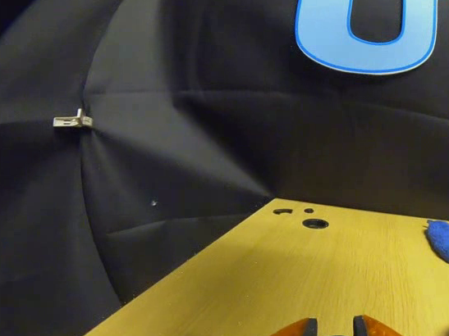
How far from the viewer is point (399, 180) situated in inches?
18.68

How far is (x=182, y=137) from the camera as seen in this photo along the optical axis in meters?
0.659

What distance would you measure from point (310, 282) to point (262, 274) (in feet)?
0.223

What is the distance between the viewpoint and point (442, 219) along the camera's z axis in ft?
1.456

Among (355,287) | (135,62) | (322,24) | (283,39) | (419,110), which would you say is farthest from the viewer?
(135,62)

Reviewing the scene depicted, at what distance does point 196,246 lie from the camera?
2.328 ft

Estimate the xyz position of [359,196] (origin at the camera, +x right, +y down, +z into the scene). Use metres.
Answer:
(0.307, 0.071, 0.538)

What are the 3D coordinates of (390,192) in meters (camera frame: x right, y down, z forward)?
(0.364, 0.058, 0.495)

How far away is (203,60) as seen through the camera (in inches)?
23.43

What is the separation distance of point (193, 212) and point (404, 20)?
2.310 feet

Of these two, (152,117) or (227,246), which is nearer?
(227,246)

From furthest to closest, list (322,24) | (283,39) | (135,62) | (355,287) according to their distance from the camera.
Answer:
(135,62) > (283,39) > (322,24) > (355,287)

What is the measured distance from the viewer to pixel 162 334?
0.697 ft

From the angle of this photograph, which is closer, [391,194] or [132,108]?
[391,194]

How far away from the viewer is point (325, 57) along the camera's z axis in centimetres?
45.8

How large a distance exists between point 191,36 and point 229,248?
556 mm

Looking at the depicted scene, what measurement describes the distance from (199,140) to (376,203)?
46.4 cm

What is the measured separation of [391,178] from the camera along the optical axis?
483 millimetres

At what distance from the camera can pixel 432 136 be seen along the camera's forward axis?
402 mm

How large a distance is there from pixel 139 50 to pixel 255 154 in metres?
0.436

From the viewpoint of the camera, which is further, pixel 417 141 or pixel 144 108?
pixel 144 108

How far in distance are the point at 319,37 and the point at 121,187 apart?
1.873ft

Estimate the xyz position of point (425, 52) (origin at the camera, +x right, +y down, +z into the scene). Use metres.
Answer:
(0.348, -0.282, 0.355)
